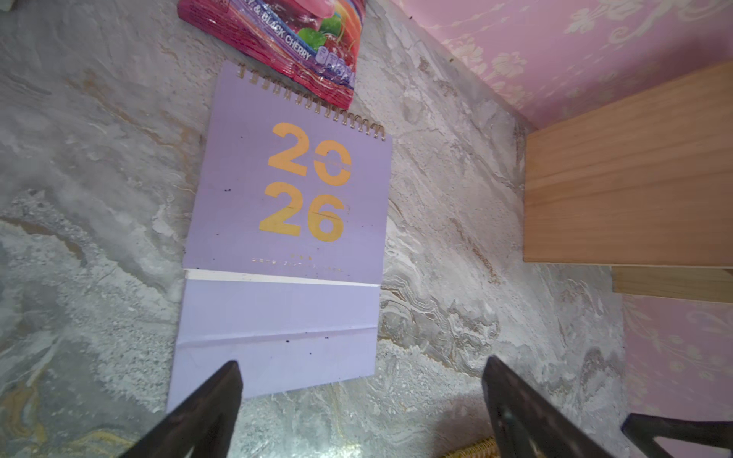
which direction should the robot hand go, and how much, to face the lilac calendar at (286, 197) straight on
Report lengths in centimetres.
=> I'd say 5.8 centimetres left and 1.8 centimetres up.
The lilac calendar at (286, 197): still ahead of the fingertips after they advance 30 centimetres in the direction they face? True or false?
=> False.
